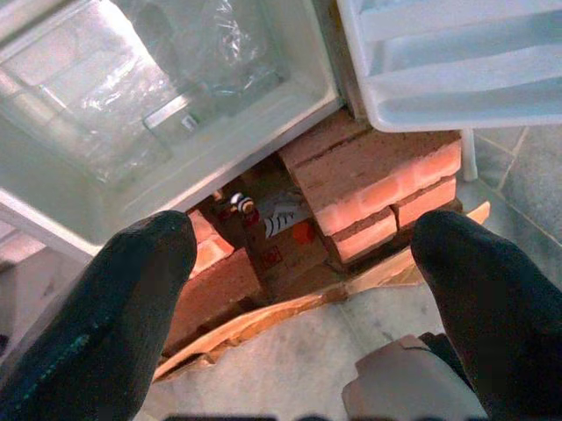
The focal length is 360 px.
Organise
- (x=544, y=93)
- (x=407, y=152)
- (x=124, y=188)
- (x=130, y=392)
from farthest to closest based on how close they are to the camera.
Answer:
1. (x=124, y=188)
2. (x=407, y=152)
3. (x=544, y=93)
4. (x=130, y=392)

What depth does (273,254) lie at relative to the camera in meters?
0.681

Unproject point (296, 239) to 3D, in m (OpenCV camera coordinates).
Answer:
(0.027, 0.054, 0.679)

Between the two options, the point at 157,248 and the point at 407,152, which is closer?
the point at 157,248

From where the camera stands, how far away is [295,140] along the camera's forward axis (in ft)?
1.789

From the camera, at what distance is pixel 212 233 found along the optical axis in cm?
59.4

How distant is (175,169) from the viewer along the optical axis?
0.541 meters

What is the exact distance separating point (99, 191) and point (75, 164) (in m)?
0.051

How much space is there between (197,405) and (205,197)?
35.3 cm

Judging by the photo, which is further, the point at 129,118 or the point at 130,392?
the point at 129,118

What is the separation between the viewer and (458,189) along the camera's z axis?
2.079ft

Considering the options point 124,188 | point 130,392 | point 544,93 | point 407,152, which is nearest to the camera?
point 130,392

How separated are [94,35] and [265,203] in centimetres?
42.7

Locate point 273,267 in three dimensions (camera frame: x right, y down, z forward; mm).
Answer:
(-16, 104, 667)

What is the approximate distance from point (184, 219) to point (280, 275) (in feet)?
1.873

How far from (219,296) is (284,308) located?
11.6 cm

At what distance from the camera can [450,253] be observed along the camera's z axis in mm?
83

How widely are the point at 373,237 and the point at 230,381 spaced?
339 mm

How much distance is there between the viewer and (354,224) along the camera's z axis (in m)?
0.510

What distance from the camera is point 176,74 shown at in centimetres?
49.2

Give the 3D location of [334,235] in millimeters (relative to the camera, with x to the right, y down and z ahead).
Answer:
(75, 35, 513)

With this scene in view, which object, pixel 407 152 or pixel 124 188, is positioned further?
pixel 124 188

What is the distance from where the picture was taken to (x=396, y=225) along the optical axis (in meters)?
0.540
